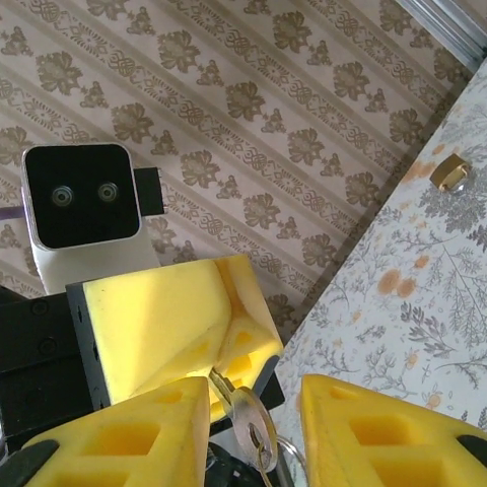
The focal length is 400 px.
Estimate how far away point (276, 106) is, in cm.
69.7
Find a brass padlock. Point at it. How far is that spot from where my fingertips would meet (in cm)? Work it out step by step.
Where the fingertips would meet: pixel (255, 394), depth ≈ 9.3 cm
Brass padlock: pixel (448, 177), depth ≈ 53.0 cm
Ahead = object depth − fingertip depth = 53.0 − 9.3 = 43.7 cm
Right of the fingertips ≈ 26.6 cm
Down from the fingertips ≈ -12.5 cm
Distance = √(ahead² + right² + down²) = √(43.7² + 26.6² + (-12.5)²) = 52.7 cm
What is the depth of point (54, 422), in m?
0.132
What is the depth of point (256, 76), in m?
0.682
